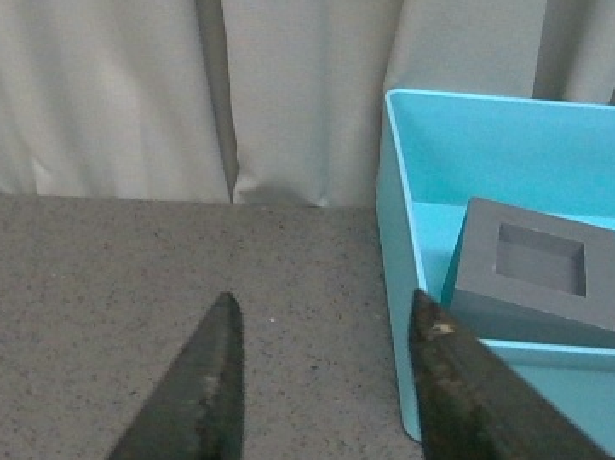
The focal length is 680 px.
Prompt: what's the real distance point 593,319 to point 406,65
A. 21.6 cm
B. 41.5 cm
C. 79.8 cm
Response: A

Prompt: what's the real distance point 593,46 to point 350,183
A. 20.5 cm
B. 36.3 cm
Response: A

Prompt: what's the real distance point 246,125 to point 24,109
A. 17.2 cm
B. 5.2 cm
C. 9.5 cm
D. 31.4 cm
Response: A

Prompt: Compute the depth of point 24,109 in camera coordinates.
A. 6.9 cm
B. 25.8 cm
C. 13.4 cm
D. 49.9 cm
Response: D

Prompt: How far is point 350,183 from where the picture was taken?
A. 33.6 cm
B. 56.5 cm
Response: B

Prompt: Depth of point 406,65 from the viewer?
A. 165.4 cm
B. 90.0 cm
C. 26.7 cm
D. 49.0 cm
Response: D

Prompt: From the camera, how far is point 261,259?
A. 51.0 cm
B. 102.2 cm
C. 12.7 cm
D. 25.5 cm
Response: A

